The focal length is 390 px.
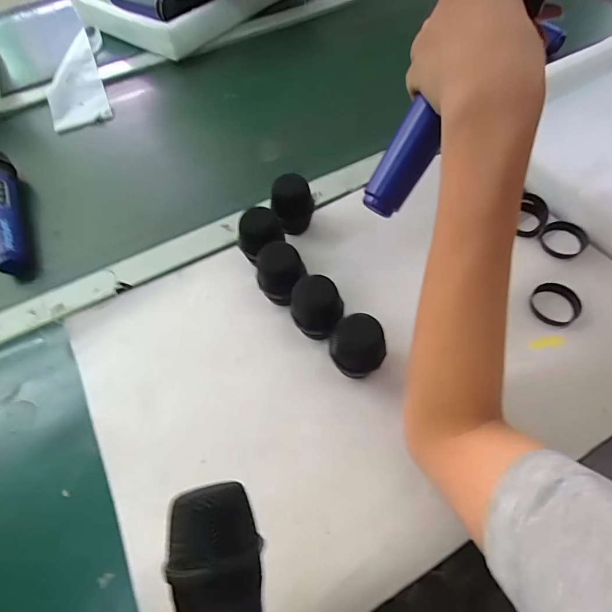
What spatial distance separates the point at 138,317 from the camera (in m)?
0.40

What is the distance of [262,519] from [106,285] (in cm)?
29.1

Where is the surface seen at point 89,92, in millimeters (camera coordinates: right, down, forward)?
(-364, -359, 655)

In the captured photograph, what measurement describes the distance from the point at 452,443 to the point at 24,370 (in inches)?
15.15

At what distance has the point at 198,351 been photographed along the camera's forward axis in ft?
1.26

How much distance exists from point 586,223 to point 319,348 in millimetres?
310

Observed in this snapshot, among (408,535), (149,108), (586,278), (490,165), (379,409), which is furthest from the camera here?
(149,108)

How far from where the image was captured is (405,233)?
16.24 inches

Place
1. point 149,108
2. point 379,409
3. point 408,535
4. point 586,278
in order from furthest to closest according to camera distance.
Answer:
point 149,108
point 586,278
point 379,409
point 408,535

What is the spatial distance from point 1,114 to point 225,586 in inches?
32.20

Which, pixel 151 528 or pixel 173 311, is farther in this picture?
pixel 173 311

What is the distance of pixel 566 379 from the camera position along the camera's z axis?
1.130 feet

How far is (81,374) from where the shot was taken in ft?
1.20

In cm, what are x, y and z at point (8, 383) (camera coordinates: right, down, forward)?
(-28.2, 7.4, 36.9)

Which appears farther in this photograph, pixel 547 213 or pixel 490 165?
pixel 547 213

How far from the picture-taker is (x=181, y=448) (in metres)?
0.33

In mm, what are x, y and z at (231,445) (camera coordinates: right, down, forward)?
(-63, 119, 330)

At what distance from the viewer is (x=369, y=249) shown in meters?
0.41

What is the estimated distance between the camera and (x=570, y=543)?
0.17 m

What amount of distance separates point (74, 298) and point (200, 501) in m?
0.31

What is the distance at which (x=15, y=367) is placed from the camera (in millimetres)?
374

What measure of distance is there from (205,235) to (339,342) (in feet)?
0.71
